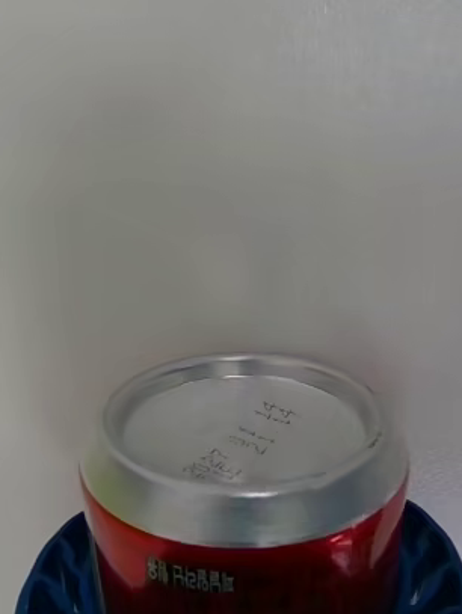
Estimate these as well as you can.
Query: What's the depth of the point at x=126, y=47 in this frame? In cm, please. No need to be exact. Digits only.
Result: 12
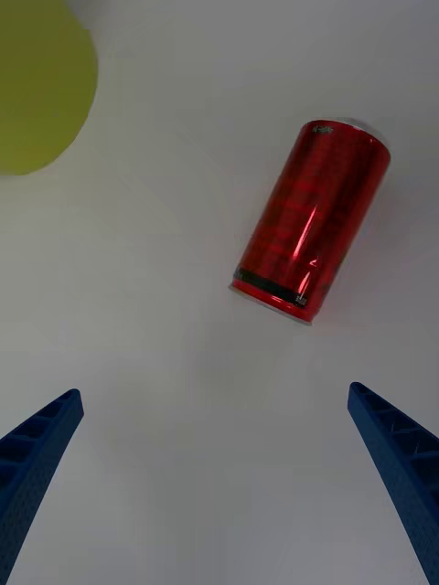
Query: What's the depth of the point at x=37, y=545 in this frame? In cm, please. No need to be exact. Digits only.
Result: 28
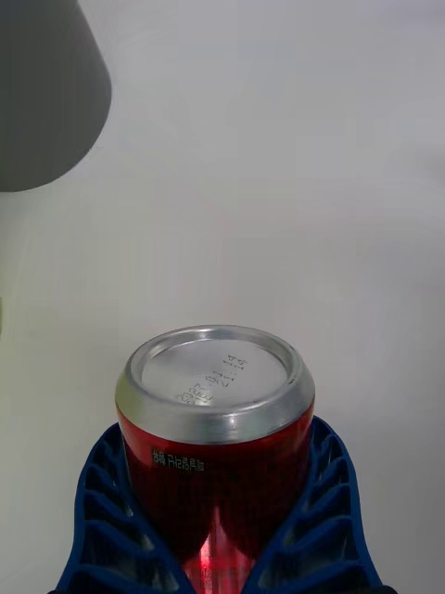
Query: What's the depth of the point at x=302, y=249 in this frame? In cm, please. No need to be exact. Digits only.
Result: 25
